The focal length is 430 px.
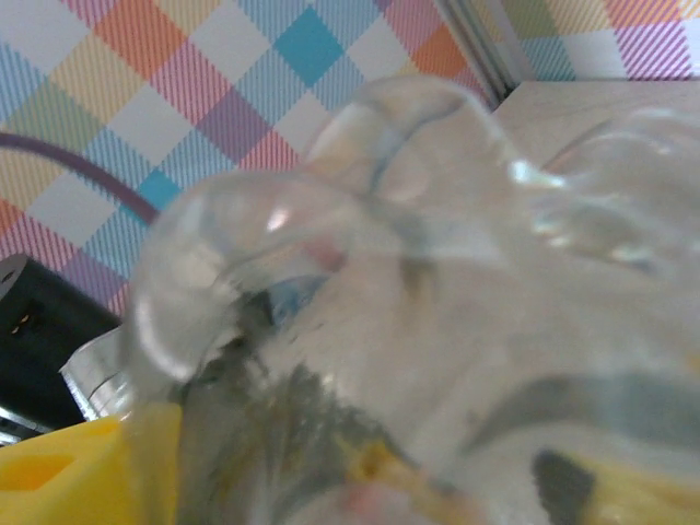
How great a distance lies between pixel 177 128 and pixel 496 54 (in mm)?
570

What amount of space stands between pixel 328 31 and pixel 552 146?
1.276 ft

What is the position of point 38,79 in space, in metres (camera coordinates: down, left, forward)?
(-0.244, 0.404, 0.562)

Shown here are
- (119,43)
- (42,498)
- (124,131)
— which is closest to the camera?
(42,498)

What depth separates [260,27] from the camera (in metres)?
0.643

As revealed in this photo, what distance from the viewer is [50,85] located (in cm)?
56.9

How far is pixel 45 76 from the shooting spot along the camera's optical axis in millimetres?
563

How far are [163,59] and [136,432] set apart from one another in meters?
0.659

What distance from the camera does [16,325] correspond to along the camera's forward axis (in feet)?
0.525

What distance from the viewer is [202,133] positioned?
0.666m

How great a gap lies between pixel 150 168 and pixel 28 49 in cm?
20.0

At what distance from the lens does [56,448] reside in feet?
0.233

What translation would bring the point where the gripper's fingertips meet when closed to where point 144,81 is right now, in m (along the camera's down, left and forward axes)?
(-0.297, 0.288, 0.518)

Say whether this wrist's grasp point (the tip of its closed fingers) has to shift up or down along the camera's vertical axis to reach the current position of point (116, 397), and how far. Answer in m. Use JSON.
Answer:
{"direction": "down", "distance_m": 0.021}

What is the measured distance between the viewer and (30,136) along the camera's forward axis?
0.579 m

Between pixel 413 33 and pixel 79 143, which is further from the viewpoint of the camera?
pixel 413 33

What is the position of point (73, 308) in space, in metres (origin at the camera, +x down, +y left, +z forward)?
(0.019, 0.114, 0.179)

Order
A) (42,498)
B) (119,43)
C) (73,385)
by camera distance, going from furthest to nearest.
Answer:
(119,43) → (73,385) → (42,498)

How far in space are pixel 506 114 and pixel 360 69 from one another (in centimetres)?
26.4

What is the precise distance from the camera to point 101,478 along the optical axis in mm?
69

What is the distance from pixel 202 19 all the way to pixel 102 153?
0.242 m

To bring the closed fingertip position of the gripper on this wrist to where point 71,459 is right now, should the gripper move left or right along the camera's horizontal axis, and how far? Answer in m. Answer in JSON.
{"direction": "left", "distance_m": 0.045}

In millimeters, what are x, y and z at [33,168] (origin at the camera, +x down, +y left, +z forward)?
(-131, 430, 587)

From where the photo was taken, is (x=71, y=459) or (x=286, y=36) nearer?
(x=71, y=459)

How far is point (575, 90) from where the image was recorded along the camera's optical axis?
659mm

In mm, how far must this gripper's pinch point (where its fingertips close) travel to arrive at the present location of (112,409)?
135

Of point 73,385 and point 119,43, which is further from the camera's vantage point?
point 119,43
